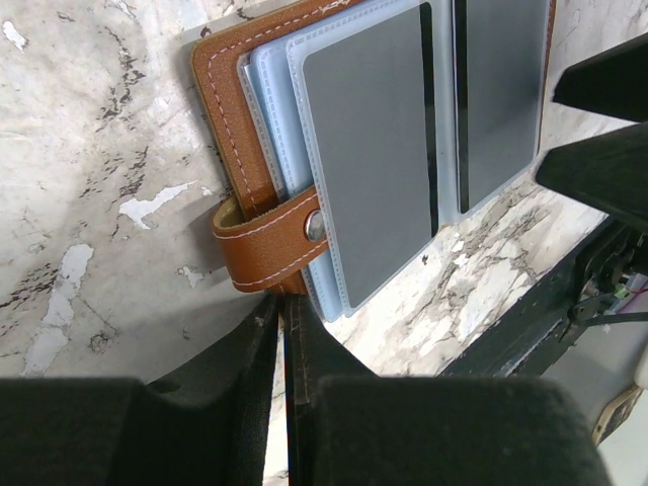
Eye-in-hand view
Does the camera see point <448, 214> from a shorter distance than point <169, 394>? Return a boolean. false
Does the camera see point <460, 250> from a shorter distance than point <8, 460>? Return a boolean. false
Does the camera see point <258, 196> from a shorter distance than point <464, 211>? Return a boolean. true
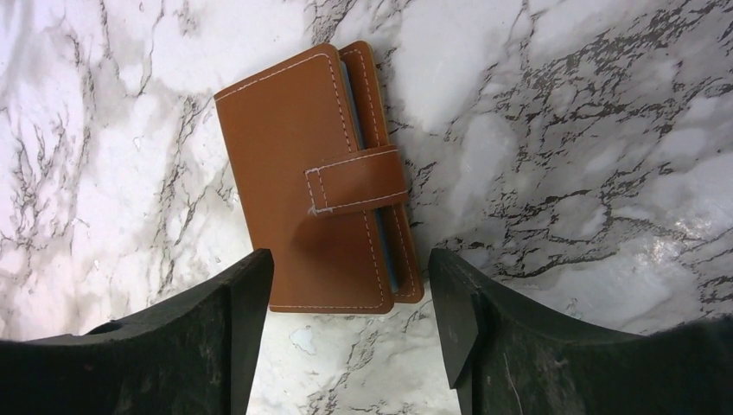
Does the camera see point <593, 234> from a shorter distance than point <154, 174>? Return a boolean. true
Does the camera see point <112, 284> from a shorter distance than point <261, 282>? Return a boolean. false
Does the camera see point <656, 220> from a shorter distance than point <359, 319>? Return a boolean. true
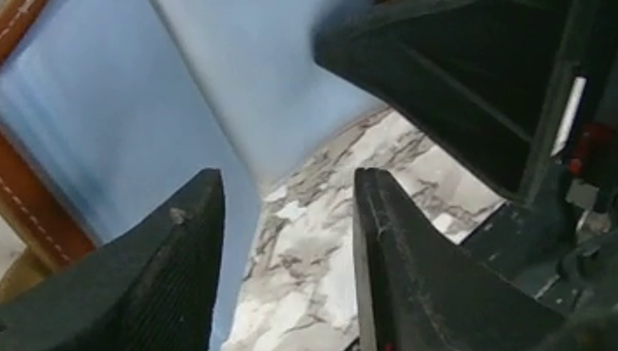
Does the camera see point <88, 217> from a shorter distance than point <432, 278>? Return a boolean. false
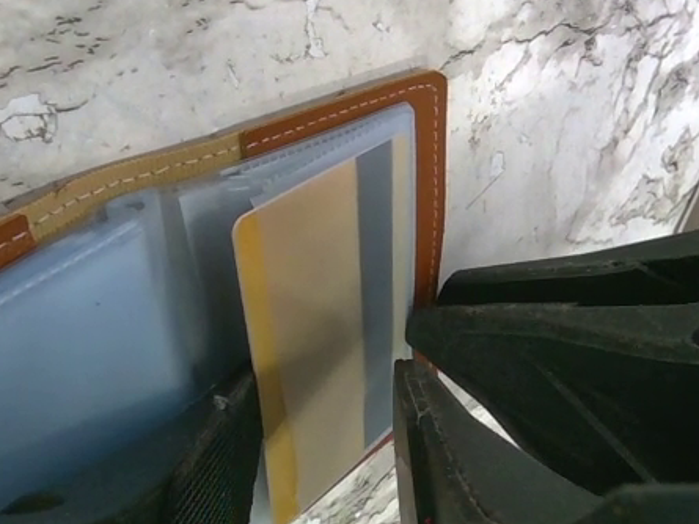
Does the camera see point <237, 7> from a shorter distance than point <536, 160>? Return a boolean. true
